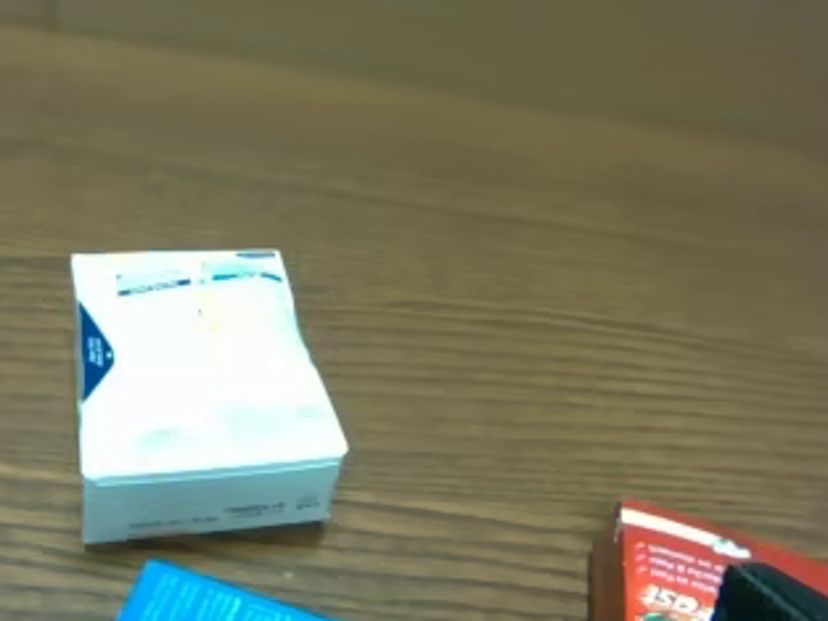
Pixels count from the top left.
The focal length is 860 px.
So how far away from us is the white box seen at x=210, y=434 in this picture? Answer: Approx. 26.0 centimetres.
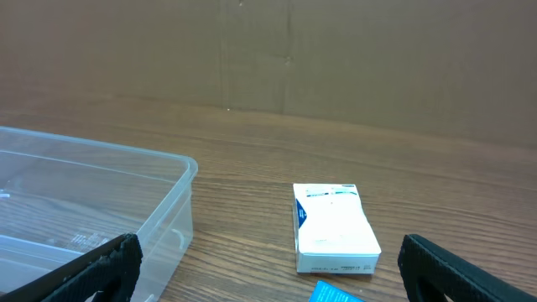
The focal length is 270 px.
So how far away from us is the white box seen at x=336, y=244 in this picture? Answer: Approx. 26.8 centimetres.
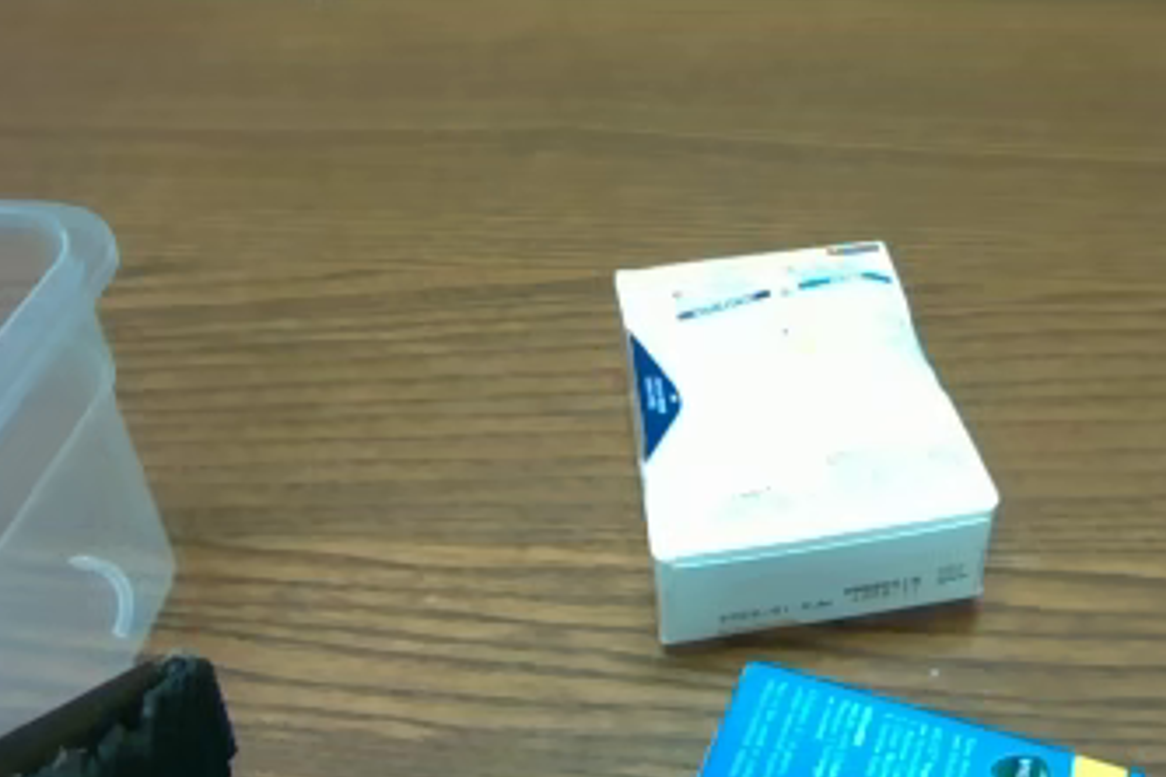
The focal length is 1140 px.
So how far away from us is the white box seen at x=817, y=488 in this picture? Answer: Approx. 26.1 centimetres.
